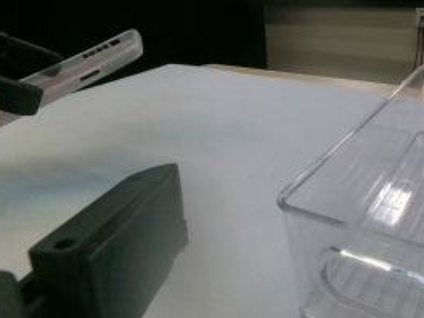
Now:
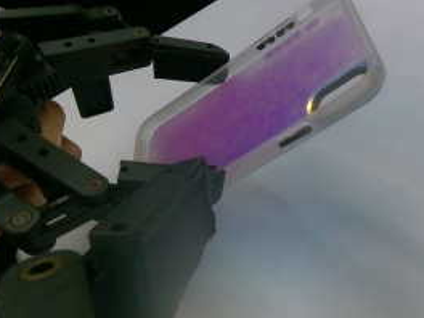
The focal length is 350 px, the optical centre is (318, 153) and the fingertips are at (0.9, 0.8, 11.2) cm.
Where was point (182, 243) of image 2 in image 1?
[24, 103]
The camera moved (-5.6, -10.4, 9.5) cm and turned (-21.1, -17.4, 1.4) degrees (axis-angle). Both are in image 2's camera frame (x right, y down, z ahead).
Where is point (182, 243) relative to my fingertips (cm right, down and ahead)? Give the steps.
Same point in image 1: (24, 103)
Lens distortion: small
With the camera's turn undone = (24, 103) rotated by (21.1, 17.4, -1.4) degrees = (149, -14)
Disparity in y = -14 − 243 = -257 px
Pixels from centre = -14 − 153 = -167 px
Depth = (focal length × move down − pixels from centre × move ahead) ÷ disparity = (350 × (-10.4) − (-167) × 9.5) ÷ (-257) = (-3640 − (-1586.5)) ÷ (-257) = -2053.5 ÷ (-257) = 8.0 cm
Right of the camera = (x − centre x) × depth ÷ focal length = (182 − 318) × 8.0 ÷ 350 = -3.1 cm
Down from the camera = (y − centre y) × depth ÷ focal length = (243 − 153) × 8.0 ÷ 350 = 2.1 cm
Offset = (right, down, depth) − fingertips = (-3.1, 2.1, 8.0) − (0.9, 0.8, 11.2) = (-4.0, 1.3, -3.2) cm
Would closing now pinch that exact spot? maybe
